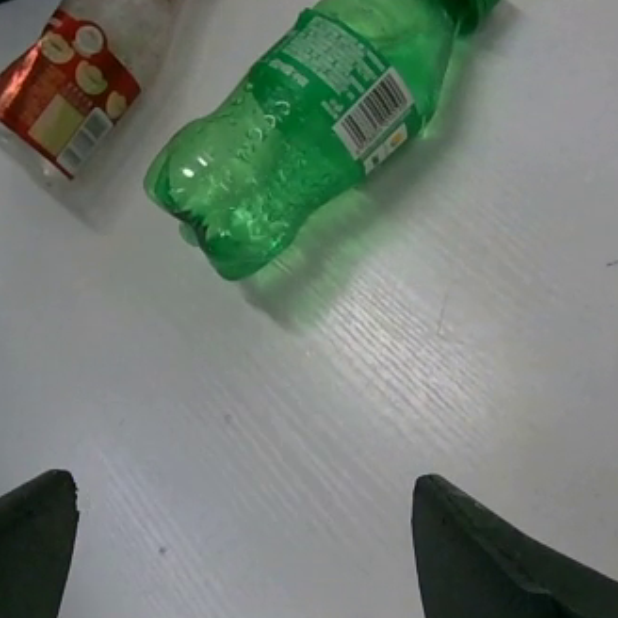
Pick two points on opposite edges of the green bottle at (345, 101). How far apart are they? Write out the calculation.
Real span ≈ 6.0 cm
Edges: (285, 35), (393, 155)
Apparent span = √((393 - 285)² + (155 - 35)²) = 161 px
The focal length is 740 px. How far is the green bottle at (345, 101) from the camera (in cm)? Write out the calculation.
Depth = focal length · real span / apparent span = 740 · 6.0 / 161 = 27.6 cm
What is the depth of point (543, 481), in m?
0.264
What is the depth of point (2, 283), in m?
0.374
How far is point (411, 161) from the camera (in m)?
0.305
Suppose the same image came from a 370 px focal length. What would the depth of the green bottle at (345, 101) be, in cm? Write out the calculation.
Depth = focal length · real span / apparent span = 370 · 6.0 / 161 = 13.8 cm
